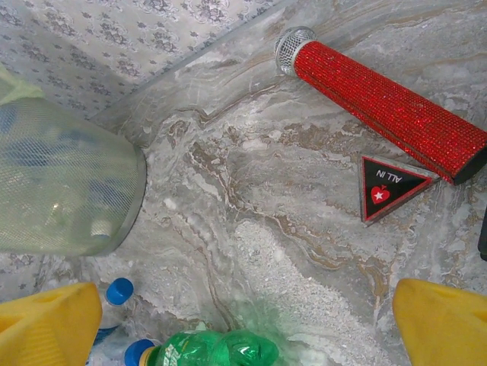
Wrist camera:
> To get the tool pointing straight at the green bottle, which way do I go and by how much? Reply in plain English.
4.0 cm left and 16.4 cm down, then it's aligned.
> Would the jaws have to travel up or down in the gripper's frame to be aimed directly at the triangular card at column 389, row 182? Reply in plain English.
In the gripper's own frame, the vertical direction toward the triangular card at column 389, row 182 is down.
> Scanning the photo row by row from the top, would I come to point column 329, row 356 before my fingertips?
No.
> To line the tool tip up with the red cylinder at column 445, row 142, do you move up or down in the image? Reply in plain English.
I'd say up.
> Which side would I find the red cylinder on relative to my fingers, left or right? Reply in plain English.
Right, no doubt.
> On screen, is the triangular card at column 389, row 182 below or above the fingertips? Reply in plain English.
The triangular card at column 389, row 182 appears above the fingertips in the picture.
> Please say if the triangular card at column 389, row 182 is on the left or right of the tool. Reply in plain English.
Going by the photo, right.
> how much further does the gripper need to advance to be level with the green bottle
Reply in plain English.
Approximately 10.1 cm.
